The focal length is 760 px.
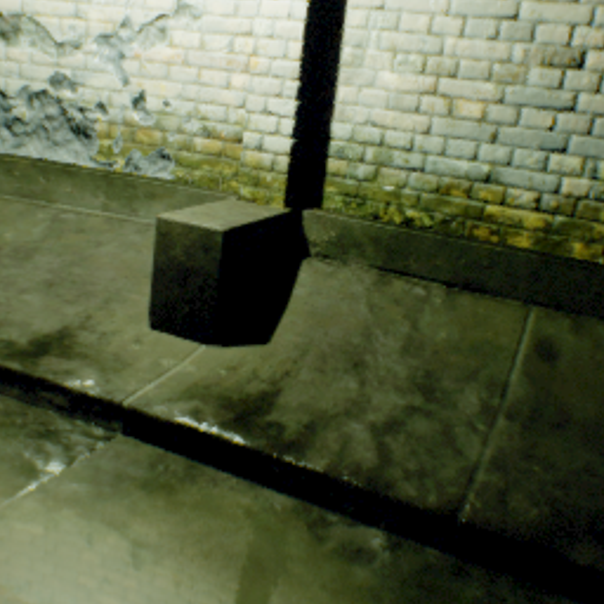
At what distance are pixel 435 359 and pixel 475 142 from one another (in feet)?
3.48

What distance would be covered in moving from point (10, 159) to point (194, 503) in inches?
106

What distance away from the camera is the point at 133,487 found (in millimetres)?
2543

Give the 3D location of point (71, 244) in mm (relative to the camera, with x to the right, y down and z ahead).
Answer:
(-1247, -322, 4005)

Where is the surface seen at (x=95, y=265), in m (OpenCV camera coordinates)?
(-1.08, -0.20, 3.88)

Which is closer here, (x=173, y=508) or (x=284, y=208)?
(x=173, y=508)

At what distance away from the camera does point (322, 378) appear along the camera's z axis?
10.4 ft

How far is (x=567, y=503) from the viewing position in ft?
8.36

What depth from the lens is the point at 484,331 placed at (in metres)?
3.37

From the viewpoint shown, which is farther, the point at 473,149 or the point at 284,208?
the point at 284,208

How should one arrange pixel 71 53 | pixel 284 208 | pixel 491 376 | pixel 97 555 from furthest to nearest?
pixel 71 53 > pixel 284 208 > pixel 491 376 > pixel 97 555

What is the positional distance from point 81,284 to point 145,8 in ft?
5.10

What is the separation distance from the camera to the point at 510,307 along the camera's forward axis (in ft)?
11.3

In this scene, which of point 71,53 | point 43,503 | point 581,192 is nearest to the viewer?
point 43,503

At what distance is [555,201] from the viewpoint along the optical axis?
137 inches

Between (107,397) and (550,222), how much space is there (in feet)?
6.92

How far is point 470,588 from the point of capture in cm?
229

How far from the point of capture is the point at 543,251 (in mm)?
3542

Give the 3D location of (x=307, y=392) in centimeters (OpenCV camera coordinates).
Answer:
(2, 35, 305)

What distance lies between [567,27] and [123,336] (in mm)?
2381

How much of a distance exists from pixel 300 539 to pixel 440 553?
0.43 metres

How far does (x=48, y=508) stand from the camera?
237 centimetres

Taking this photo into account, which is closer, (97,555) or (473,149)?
(97,555)
